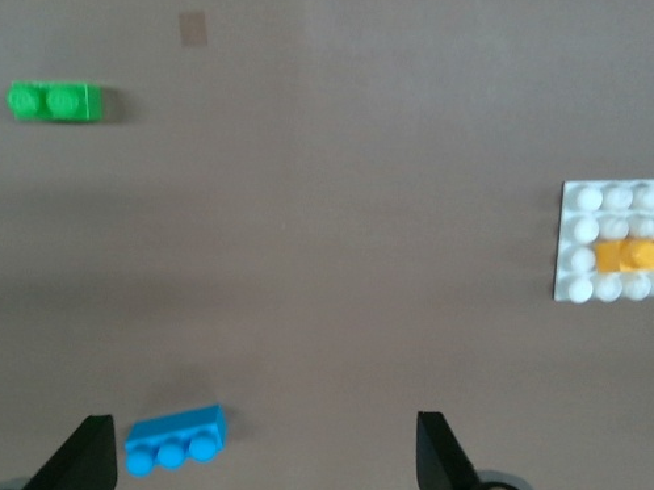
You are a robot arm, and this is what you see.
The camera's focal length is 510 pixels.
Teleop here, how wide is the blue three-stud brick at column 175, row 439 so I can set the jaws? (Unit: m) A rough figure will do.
Something like 0.05 meters.

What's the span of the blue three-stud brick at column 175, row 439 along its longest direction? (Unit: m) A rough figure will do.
About 0.10 meters.

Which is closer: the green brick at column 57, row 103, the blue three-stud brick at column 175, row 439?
The green brick.

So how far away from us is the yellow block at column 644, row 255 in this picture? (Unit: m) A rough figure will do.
Looks like 0.47 meters.

